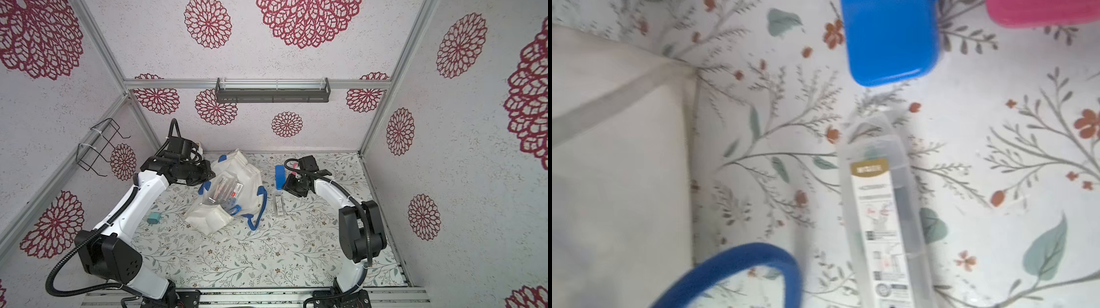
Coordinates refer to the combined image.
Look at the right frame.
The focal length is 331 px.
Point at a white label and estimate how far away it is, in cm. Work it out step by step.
Position in the image: (883, 223)
Opposite edges: (863, 251), (903, 243)
Apparent size = √((903 − 863)² + (251 − 243)²) = 41 px
Actual size ≈ 2.4 cm
Distance = focal length × actual size ÷ apparent size = 331 × 2.4 ÷ 41 = 19.4 cm
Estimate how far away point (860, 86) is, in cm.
20.9
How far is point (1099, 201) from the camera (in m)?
0.147
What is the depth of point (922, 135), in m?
0.189
